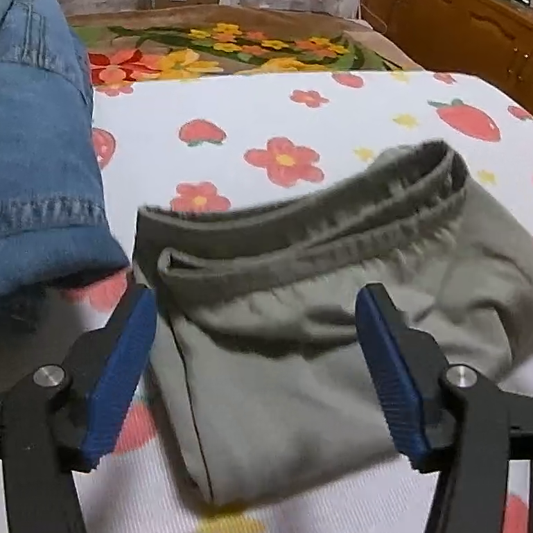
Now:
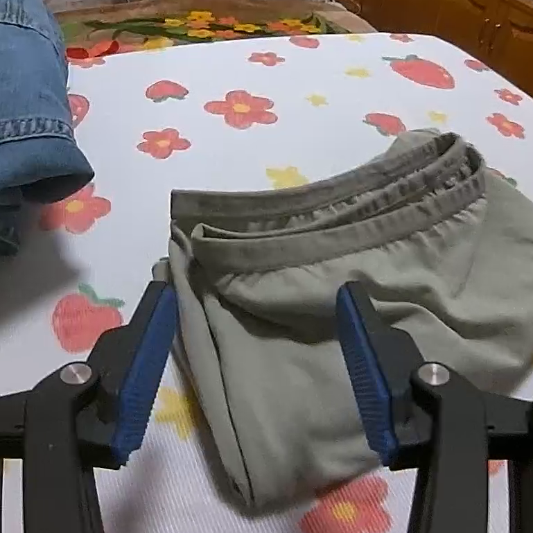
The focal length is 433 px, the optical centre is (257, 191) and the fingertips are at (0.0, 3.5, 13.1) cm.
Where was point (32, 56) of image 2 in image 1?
[55, 110]
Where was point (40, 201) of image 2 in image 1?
[63, 285]
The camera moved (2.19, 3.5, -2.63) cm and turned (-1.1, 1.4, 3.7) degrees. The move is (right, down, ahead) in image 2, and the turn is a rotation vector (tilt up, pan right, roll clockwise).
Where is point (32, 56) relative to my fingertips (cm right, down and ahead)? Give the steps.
Match in image 1: (55, 110)
Lens distortion: too large to triangulate
Depth: about 17.9 cm
Right of the camera: about -10.7 cm
Down from the camera: about -6.5 cm
Offset = (right, down, depth) - fingertips = (-10.7, -6.5, 17.9) - (0.0, 3.5, 13.1) = (-10.7, -10.0, 4.8) cm
Between the fingers? no
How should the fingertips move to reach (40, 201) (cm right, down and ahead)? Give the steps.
Match in image 1: (63, 285)
Lens distortion: too large to triangulate
Depth: about 17.7 cm
Right of the camera: about -9.7 cm
Down from the camera: about 0.4 cm
Offset = (right, down, depth) - fingertips = (-9.7, 0.4, 17.7) - (0.0, 3.5, 13.1) = (-9.7, -3.1, 4.6) cm
Between the fingers? no
